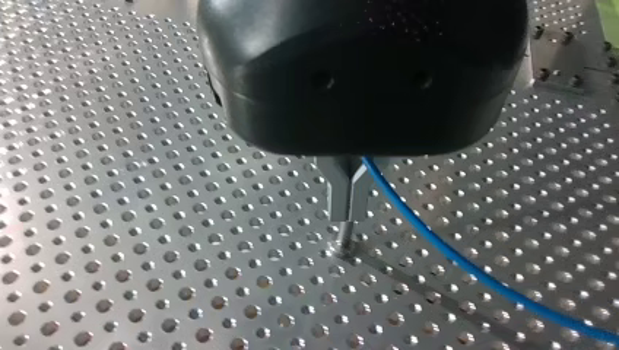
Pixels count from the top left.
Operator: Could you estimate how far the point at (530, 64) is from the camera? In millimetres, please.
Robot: 434 millimetres.
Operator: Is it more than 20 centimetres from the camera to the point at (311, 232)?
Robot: Yes.
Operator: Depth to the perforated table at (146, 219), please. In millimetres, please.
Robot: 290 millimetres.
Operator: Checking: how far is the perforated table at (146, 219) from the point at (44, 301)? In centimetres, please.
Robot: 7.3 centimetres.
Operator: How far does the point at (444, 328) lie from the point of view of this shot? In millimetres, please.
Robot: 256 millimetres.
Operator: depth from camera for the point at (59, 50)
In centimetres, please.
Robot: 40.2 centimetres.
